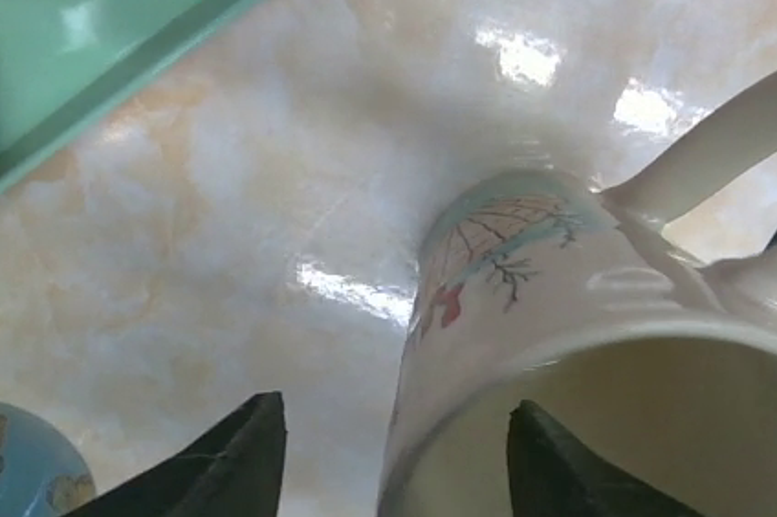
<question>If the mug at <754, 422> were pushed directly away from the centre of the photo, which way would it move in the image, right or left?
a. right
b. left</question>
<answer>a</answer>
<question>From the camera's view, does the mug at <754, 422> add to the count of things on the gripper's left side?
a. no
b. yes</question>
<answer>a</answer>
